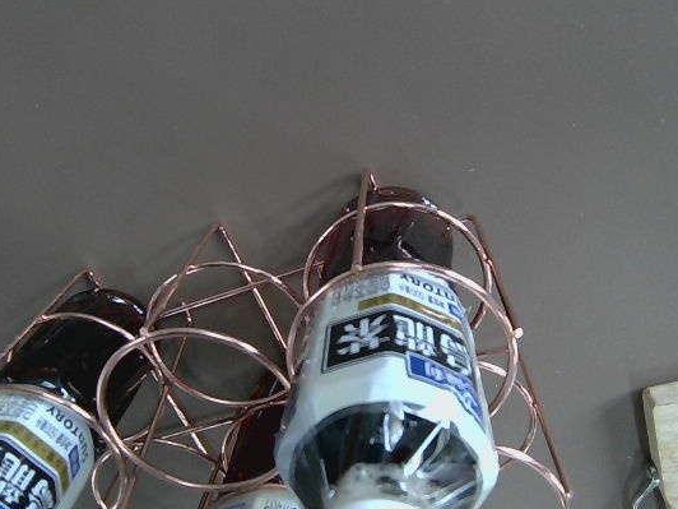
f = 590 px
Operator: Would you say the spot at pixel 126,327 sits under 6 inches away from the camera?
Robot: no
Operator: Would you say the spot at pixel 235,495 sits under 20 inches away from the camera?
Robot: yes
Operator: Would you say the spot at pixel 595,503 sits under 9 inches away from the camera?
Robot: no
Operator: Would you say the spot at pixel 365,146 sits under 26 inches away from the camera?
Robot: yes
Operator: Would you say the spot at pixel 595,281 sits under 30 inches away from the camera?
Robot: yes
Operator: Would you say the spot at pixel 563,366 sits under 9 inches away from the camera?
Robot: no
